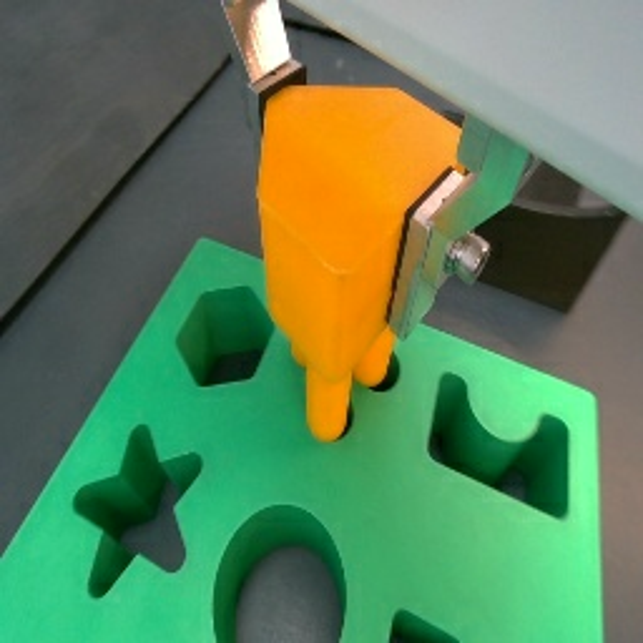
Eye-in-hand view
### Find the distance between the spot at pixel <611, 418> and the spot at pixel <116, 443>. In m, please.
0.284 metres

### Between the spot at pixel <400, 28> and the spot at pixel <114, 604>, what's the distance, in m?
0.176 metres

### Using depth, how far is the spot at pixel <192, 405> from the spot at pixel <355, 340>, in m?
0.103 metres

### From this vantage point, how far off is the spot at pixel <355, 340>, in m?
0.127 metres

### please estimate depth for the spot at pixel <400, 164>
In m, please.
0.119 metres

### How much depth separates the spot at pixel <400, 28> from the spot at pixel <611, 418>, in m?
0.168 metres

